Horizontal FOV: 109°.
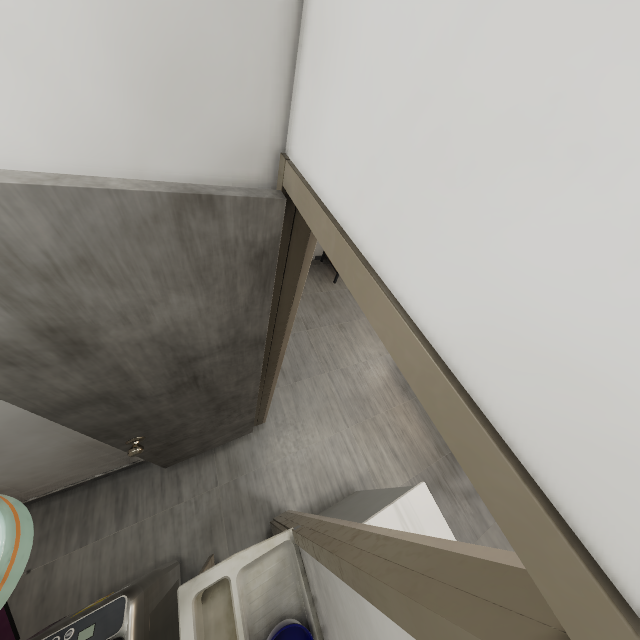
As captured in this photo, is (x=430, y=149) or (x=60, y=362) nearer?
(x=430, y=149)

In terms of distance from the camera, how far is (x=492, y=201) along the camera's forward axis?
0.159 metres

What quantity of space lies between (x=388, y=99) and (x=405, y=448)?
8.653ft

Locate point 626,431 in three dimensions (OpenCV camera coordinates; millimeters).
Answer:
(167, 61, 122)

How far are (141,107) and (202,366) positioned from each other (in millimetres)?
690

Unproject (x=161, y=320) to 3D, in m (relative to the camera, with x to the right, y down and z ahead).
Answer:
(-0.395, 0.001, 0.559)

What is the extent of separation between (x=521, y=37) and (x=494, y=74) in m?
0.016

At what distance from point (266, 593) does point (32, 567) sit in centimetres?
149.3

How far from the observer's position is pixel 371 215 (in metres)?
0.267

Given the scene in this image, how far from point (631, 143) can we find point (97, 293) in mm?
671

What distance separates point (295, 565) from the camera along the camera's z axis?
981 mm

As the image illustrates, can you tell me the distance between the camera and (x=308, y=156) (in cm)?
37.5

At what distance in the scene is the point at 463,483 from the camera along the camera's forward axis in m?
2.181

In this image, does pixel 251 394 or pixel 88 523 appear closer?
pixel 251 394

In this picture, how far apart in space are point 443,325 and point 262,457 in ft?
6.956

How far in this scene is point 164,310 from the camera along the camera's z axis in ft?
1.767

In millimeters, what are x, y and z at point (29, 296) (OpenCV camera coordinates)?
(-508, -41, 392)

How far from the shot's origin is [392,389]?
262.1 cm

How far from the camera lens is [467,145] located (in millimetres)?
167

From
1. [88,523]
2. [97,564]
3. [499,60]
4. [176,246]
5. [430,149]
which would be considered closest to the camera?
[499,60]

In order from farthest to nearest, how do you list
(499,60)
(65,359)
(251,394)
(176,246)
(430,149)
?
1. (251,394)
2. (65,359)
3. (176,246)
4. (430,149)
5. (499,60)

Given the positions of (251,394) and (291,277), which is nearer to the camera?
(291,277)

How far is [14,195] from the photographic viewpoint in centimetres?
29.2
